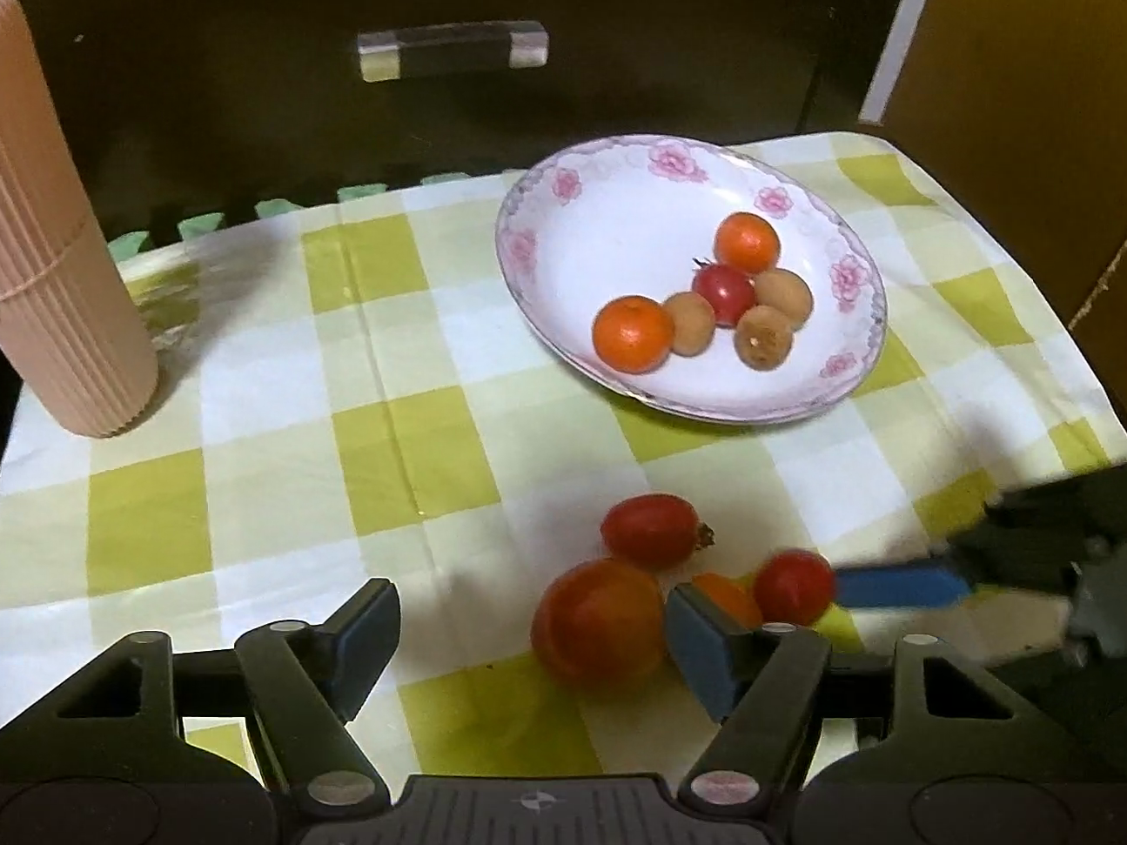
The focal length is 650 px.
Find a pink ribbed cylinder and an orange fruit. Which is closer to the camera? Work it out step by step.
Pink ribbed cylinder: at (4, 228), depth: about 14.1 cm
Orange fruit: at (633, 330), depth: about 25.1 cm
Comparison: 14.1 < 25.1
Answer: pink ribbed cylinder
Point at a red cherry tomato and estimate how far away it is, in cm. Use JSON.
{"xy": [792, 589], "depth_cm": 20.4}
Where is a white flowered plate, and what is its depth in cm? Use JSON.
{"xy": [613, 217], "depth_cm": 31.5}
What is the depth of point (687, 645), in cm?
12.6
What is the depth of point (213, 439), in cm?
24.2
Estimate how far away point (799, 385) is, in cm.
26.4
